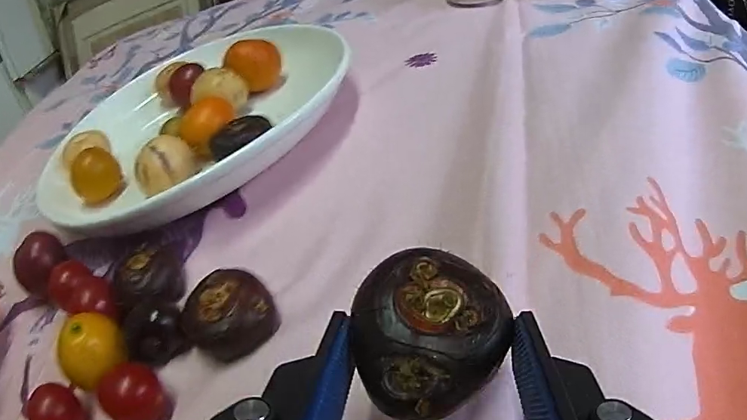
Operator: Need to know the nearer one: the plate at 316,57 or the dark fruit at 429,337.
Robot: dark fruit
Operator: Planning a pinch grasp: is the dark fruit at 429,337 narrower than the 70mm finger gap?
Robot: yes
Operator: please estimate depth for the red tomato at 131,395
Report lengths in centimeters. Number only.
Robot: 14
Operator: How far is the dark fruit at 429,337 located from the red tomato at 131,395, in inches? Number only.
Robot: 5
